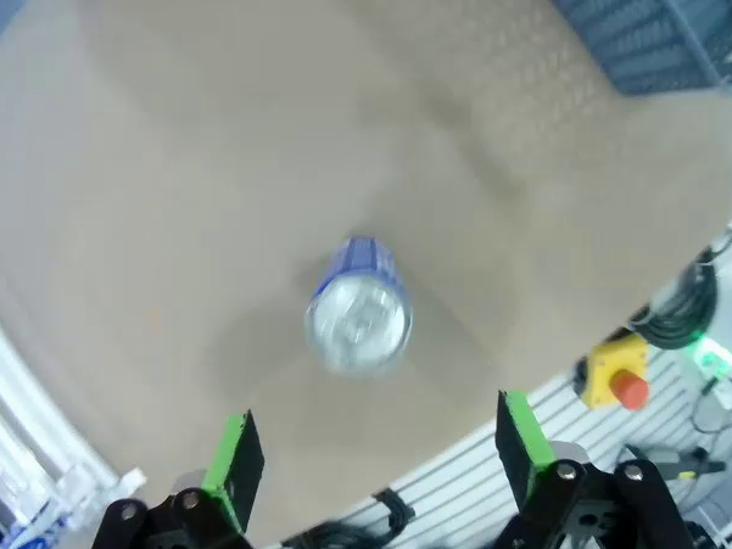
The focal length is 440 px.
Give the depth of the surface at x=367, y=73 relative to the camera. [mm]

300 millimetres

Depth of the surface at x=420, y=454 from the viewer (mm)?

375 millimetres

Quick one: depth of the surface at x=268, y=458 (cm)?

37.5 centimetres

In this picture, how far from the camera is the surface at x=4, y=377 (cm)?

35.5 centimetres

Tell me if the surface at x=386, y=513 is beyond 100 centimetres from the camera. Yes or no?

no

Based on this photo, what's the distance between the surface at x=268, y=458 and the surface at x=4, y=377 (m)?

0.308 metres

